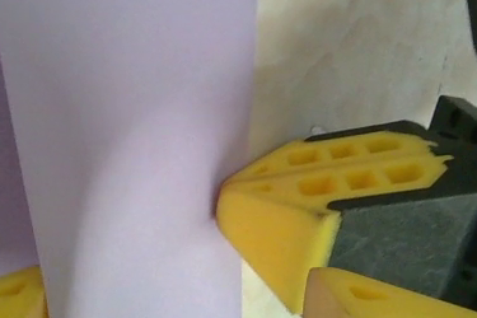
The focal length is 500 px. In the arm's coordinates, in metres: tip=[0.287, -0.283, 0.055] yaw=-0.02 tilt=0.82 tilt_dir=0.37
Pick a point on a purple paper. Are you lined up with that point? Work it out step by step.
Purple paper: at (116, 54)
Where the gripper would land if lowered straight down: (72, 228)
Offset right in the picture ≈ 0.013 m
Offset up in the picture ≈ 0.042 m
Picture right, in the arm's axes = (cos(yaw), sin(yaw)) = (cos(-0.02), sin(-0.02)) = (1.000, -0.020)
Picture up, in the arm's axes = (-sin(yaw), cos(yaw)) = (0.020, 1.000)
Move = offset right × picture right + offset up × picture up = 0.013 × (1.000, -0.020) + 0.042 × (0.020, 1.000) = (0.014, 0.042) m
Target = tip + move = (0.287, -0.283) + (0.014, 0.042) = (0.301, -0.241) m
Length of the move = √(0.014² + 0.042²) = 0.044 m
Lined up (within 0.02 m)? 0.044 ≥ 0.02, so no
